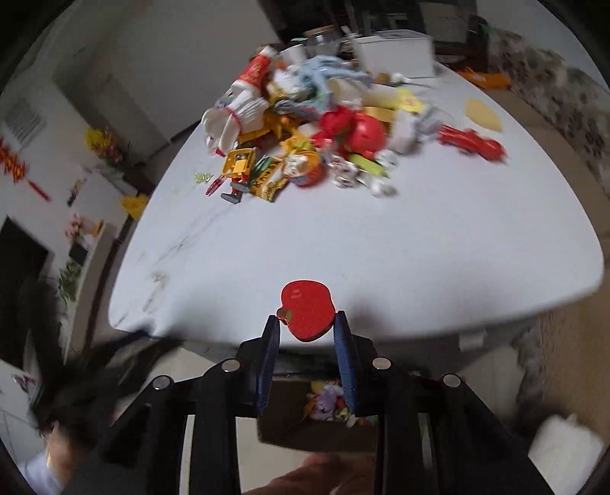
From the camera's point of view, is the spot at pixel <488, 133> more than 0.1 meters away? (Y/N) Y
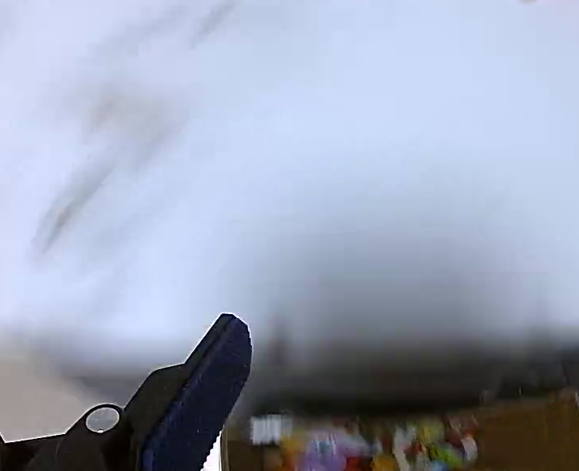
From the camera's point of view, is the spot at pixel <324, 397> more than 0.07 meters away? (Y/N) Y
